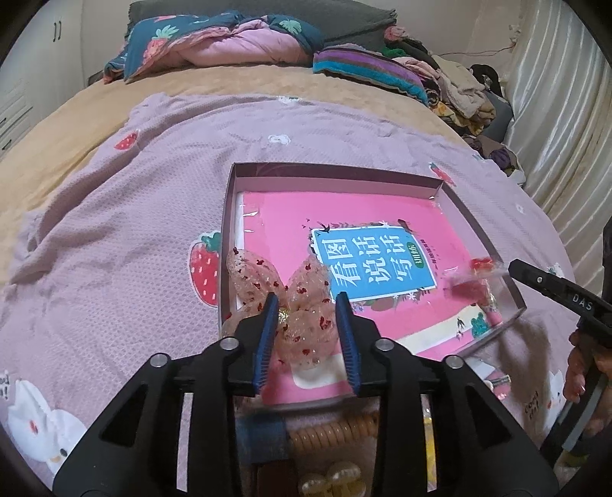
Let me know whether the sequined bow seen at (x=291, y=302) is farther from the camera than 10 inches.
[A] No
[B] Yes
A
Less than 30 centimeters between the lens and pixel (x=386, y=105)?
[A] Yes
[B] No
B
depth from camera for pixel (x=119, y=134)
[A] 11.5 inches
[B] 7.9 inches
A
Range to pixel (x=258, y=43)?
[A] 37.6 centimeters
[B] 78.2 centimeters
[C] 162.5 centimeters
B
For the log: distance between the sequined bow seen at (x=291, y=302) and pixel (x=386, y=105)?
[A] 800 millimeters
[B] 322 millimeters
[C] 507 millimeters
A
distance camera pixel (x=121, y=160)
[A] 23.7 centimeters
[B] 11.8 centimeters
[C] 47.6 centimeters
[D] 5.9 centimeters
A
